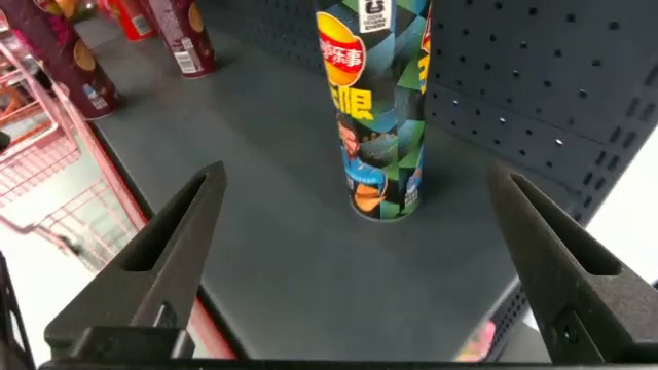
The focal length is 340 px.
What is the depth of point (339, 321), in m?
0.252
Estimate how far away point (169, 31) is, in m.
0.500
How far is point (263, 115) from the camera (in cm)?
45.6
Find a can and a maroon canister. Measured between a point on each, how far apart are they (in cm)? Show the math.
Can: at (44, 31), depth ≈ 42.7 cm
Maroon canister: at (177, 15), depth ≈ 48.5 cm
Offset across the image ≈ 15.1 cm
Depth offset = 48.5 - 42.7 = 5.8 cm
Total distance = √(offset across the image² + depth offset²) = √(15.1² + 5.8²) = 16.2 cm
